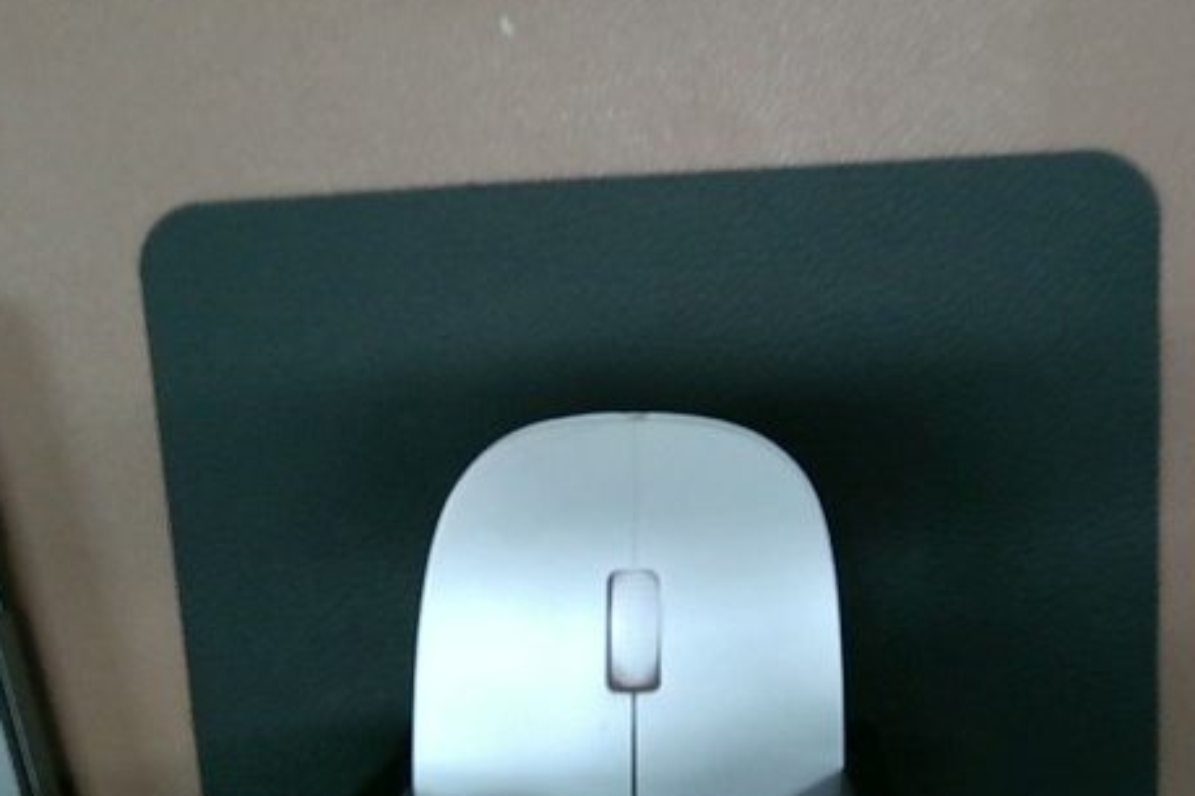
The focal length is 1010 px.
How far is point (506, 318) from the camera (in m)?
0.160
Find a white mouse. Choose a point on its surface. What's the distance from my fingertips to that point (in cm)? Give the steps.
Where the fingertips would meet: at (640, 769), depth ≈ 16.4 cm
White mouse: at (628, 716), depth ≈ 13.9 cm
Ahead = object depth - fingertip depth = 13.9 - 16.4 = -2.5 cm
Right of the fingertips ≈ 0.0 cm
Down from the fingertips ≈ -1.7 cm
Straight-line distance = sqrt(ahead^2 + right^2 + down^2) = sqrt((-2.5)^2 + 0.0^2 + (-1.7)^2) = 3.0 cm
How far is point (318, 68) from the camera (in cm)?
15.7
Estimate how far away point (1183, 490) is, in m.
0.163
